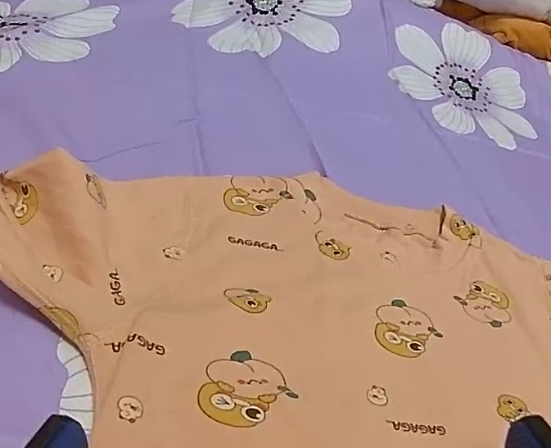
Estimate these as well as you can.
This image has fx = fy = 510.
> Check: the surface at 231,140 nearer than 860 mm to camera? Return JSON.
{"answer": true}
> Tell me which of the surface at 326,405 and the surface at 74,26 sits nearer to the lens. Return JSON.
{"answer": "surface at 326,405"}
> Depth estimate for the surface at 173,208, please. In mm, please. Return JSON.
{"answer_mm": 323}
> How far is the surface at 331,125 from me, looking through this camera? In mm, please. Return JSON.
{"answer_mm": 470}
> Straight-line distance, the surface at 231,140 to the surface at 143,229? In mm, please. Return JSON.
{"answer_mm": 137}
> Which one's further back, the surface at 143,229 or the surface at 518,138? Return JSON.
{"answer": "surface at 518,138"}
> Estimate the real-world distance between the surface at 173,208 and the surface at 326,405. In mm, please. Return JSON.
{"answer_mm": 160}
